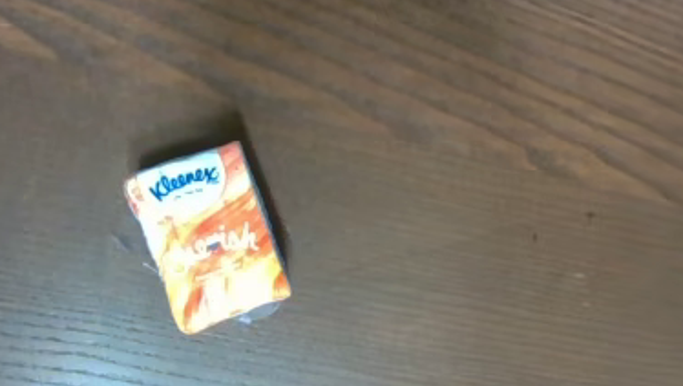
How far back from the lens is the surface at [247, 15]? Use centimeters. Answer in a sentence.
Relative to the camera, the surface at [247, 15] sits at a depth of 29.8 cm.
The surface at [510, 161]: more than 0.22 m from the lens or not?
yep
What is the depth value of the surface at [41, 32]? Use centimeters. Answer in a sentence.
The surface at [41, 32] appears at a camera distance of 28.0 cm.
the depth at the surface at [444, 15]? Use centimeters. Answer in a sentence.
The distance from the camera to the surface at [444, 15] is 31.9 cm.
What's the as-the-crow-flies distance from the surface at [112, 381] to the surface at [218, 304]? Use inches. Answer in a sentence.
A straight line from the surface at [112, 381] to the surface at [218, 304] would be 2.9 in long.
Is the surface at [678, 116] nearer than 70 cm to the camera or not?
yep
